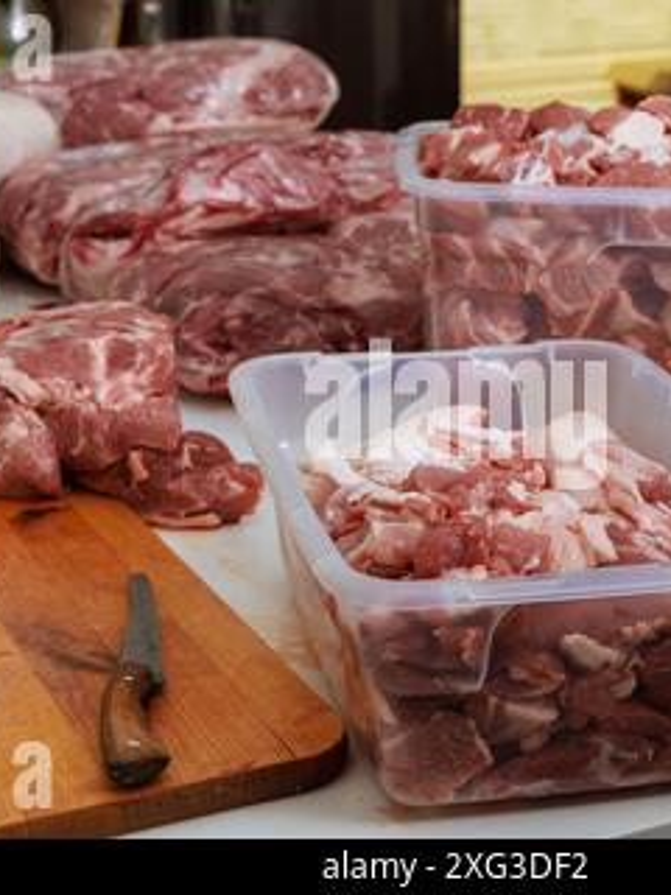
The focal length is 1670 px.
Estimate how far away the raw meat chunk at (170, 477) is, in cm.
141.6
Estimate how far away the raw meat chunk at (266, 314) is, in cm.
171.3
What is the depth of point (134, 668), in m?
1.043
